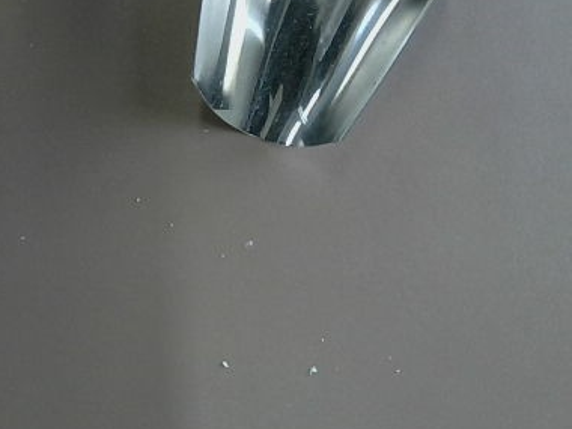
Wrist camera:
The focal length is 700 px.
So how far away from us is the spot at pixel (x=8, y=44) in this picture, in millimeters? 302mm or so.
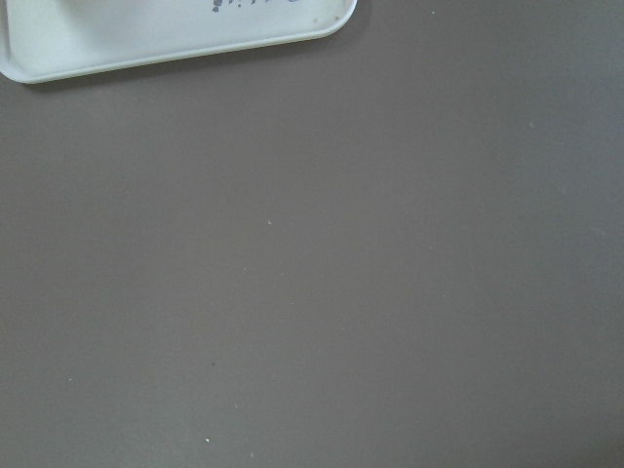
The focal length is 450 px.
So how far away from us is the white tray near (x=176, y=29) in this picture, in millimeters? 365mm or so.
